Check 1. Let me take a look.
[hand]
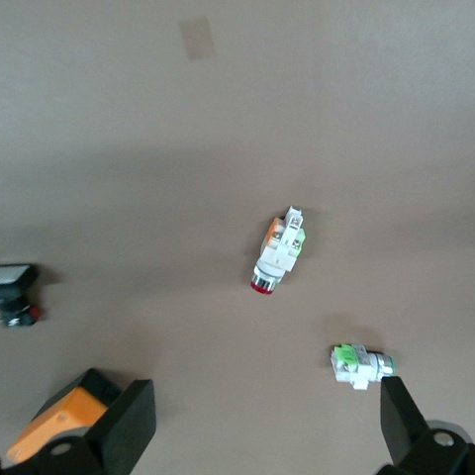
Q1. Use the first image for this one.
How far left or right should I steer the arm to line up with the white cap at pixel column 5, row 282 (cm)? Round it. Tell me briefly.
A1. 24 centimeters left, roughly.

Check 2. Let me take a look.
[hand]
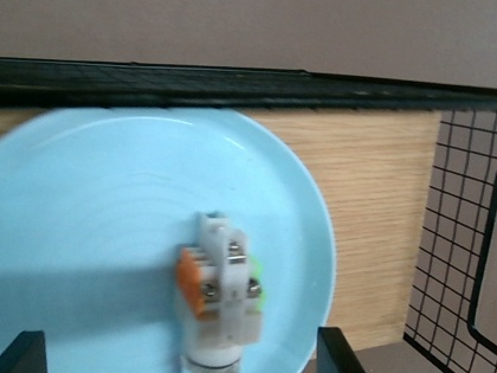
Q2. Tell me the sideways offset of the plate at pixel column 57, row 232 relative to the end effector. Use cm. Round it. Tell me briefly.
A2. Maybe 6 centimeters left.

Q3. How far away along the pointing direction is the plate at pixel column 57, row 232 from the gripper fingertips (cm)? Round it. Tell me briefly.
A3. Approx. 4 centimeters.

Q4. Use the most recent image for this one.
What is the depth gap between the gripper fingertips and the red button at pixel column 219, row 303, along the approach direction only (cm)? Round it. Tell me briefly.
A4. About 5 centimeters.

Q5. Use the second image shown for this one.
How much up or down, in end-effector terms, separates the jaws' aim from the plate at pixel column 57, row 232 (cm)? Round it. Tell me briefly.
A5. Should be 3 centimeters up.

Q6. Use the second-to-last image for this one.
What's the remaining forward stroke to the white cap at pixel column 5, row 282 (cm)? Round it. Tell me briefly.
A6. Approximately 17 centimeters.

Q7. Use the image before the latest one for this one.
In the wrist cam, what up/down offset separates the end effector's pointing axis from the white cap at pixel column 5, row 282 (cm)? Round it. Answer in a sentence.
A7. Nudge it 1 centimeter up.

